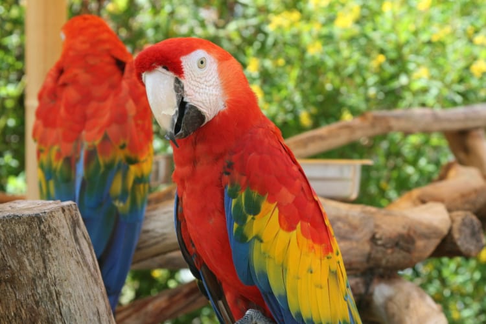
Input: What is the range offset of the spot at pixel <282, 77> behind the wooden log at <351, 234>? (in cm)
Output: 59 centimeters
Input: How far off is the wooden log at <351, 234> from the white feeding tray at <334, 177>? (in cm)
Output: 22 centimeters
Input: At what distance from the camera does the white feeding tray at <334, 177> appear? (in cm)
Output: 173 centimeters
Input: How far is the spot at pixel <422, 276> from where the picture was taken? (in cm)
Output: 234 centimeters
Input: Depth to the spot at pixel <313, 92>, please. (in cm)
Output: 213 centimeters
